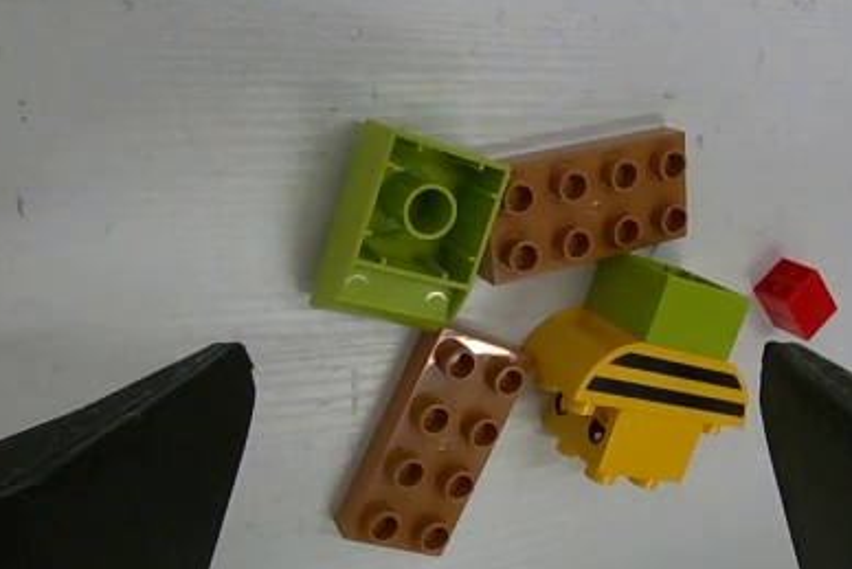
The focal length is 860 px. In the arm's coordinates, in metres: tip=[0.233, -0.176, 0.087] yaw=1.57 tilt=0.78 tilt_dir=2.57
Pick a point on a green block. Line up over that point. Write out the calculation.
Green block: pixel (418, 212)
Spot straight below the gripper: (388, 281)
Gap right in the picture: about 0.009 m
Gap up in the picture: about 0.015 m
Picture right, in the arm's axes = (cos(yaw), sin(yaw)) = (cos(1.57), sin(1.57)) = (0.001, 1.000)
Picture up, in the arm's axes = (-sin(yaw), cos(yaw)) = (-1.000, 0.001)
Move = gap right * picture right + gap up * picture up = 0.009 * (0.001, 1.000) + 0.015 * (-1.000, 0.001) = (-0.015, 0.009) m
Target = tip + move = (0.233, -0.176) + (-0.015, 0.009) = (0.218, -0.167) m
Distance to move = sqrt((-0.015)^2 + 0.009^2) = 0.017 m
Lined up before moving (within 0.02 m)? 0.017 < 0.02, so yes
